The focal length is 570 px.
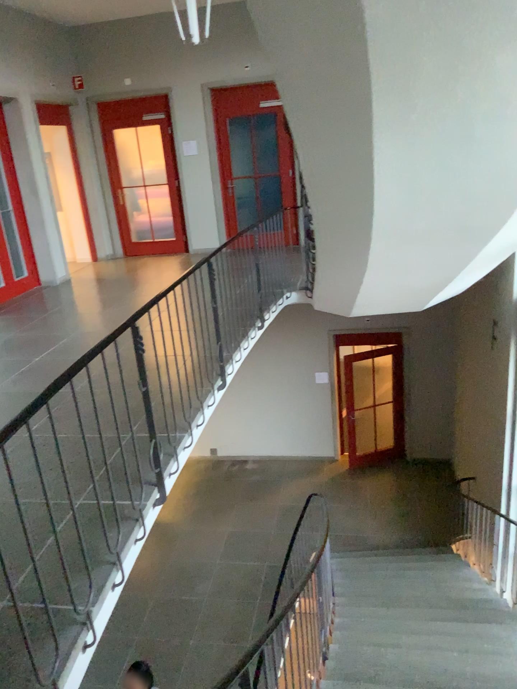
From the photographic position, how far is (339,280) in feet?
15.7

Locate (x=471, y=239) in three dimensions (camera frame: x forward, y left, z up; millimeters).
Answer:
(3617, -1353, 616)

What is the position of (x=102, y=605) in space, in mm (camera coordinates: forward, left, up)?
(2277, 617, -1070)

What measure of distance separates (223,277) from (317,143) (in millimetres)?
1914

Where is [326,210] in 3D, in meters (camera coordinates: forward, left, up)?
(3.38, -0.41, 0.75)

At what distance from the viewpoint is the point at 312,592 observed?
3.08 metres

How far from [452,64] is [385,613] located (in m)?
4.39

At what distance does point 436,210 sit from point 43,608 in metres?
2.65

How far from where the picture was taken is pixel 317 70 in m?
2.05

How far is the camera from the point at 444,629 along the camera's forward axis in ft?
14.9

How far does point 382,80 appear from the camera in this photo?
201 centimetres

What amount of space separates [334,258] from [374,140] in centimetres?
191

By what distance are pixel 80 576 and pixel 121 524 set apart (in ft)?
1.30

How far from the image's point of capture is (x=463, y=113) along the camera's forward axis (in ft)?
7.17

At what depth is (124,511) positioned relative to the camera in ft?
9.28

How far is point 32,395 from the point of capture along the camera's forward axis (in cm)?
426

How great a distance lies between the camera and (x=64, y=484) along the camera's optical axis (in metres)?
1.89
